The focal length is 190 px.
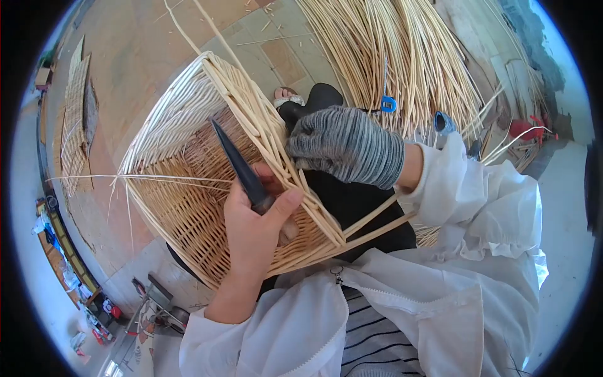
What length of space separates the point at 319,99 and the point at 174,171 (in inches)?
13.67

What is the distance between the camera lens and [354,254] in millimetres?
294

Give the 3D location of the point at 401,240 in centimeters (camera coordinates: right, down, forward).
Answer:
(16.7, 9.4, 30.0)

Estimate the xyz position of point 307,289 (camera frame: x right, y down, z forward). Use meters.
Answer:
(0.002, 0.152, 0.256)

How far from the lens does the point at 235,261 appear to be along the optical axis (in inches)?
7.11

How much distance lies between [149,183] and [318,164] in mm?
303

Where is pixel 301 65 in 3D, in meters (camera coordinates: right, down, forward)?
(-0.019, -0.445, 0.611)

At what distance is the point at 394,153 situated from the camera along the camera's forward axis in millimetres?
164

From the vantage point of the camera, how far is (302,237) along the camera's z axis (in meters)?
0.283

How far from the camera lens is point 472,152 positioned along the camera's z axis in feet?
1.614

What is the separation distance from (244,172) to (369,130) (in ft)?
0.433

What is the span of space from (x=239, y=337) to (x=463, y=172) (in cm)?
33.1

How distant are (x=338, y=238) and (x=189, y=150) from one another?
1.183ft

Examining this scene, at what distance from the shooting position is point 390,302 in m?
0.169

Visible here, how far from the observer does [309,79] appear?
62.6cm

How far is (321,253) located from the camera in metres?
0.231

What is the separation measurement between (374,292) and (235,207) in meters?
0.181

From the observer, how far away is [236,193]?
189 mm
